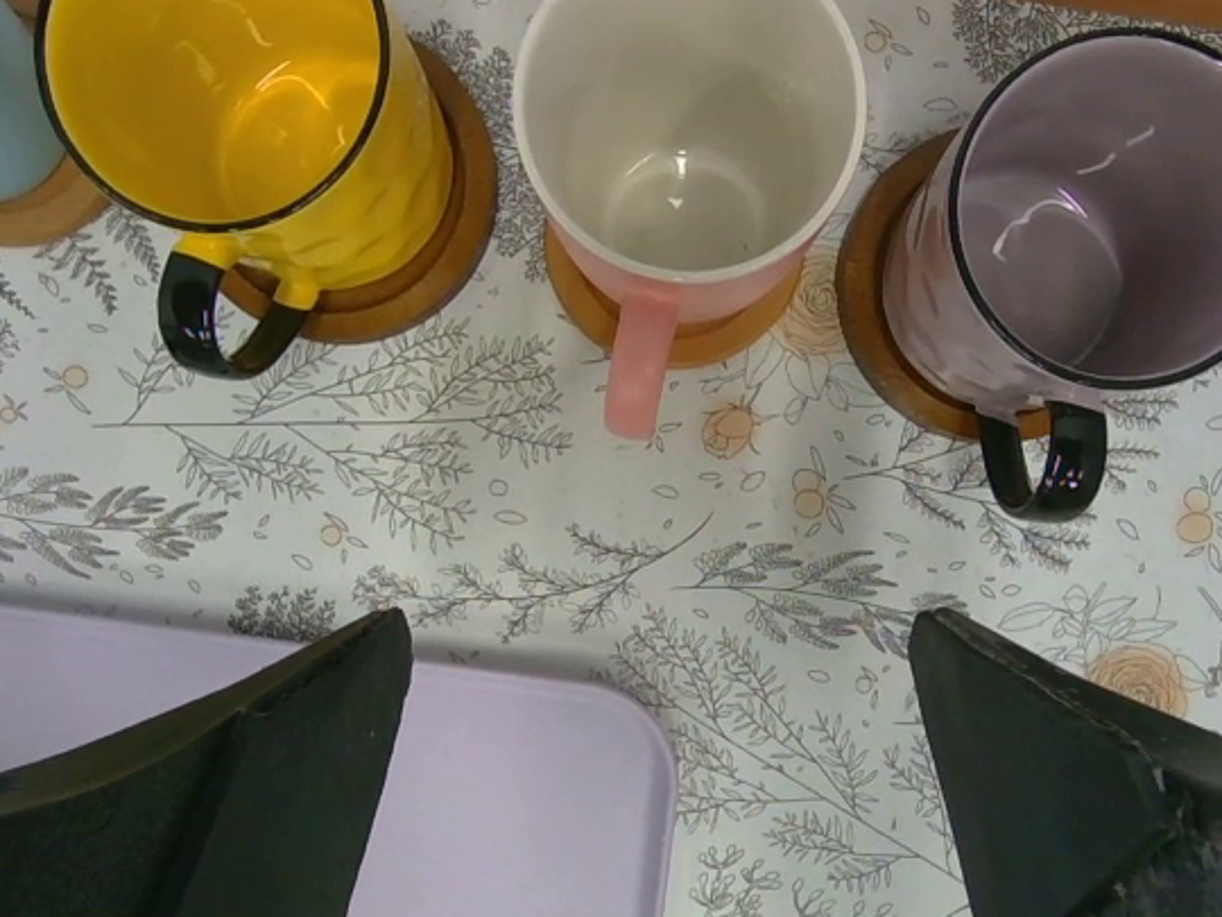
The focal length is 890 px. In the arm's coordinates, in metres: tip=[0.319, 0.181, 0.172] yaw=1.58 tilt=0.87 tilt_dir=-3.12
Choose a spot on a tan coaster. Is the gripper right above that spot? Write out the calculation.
Tan coaster: at (879, 361)
Where the gripper would land: (670, 570)
Error right in the image: about 0.071 m
Error up in the image: about 0.071 m
Image right, in the arm's axes = (cos(yaw), sin(yaw)) = (cos(1.58), sin(1.58)) = (-0.009, 1.000)
Image up, in the arm's axes = (-sin(yaw), cos(yaw)) = (-1.000, -0.009)
Move = error right * image right + error up * image up = 0.071 * (-0.009, 1.000) + 0.071 * (-1.000, -0.009) = (-0.072, 0.070) m
New position = tip + move = (0.319, 0.181) + (-0.072, 0.070) = (0.247, 0.251) m
Distance to move = sqrt((-0.072)^2 + 0.070^2) = 0.100 m
Lined up (within 0.02 m)? 0.100 >= 0.02, so no
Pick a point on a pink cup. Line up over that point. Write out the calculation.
Pink cup: at (693, 96)
Where the gripper would land: (670, 570)
Error right in the image: about 0.007 m
Error up in the image: about 0.145 m
Image right, in the arm's axes = (cos(yaw), sin(yaw)) = (cos(1.58), sin(1.58)) = (-0.009, 1.000)
Image up, in the arm's axes = (-sin(yaw), cos(yaw)) = (-1.000, -0.009)
Move = error right * image right + error up * image up = 0.007 * (-0.009, 1.000) + 0.145 * (-1.000, -0.009) = (-0.145, 0.006) m
New position = tip + move = (0.319, 0.181) + (-0.145, 0.006) = (0.174, 0.187) m
Distance to move = sqrt((-0.145)^2 + 0.006^2) = 0.145 m
Lined up before moving (within 0.02 m)? 0.145 >= 0.02, so no
